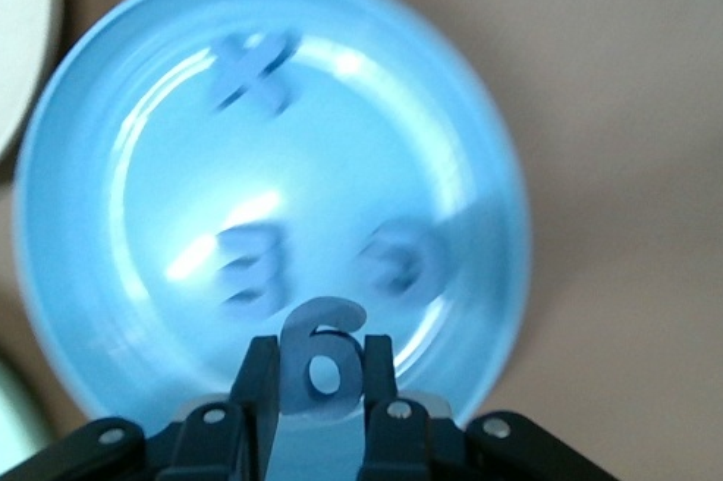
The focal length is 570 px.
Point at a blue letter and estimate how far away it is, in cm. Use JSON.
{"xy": [323, 354], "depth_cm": 13.8}
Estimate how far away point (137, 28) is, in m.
0.22
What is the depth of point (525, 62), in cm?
20.8
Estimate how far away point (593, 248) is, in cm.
20.6
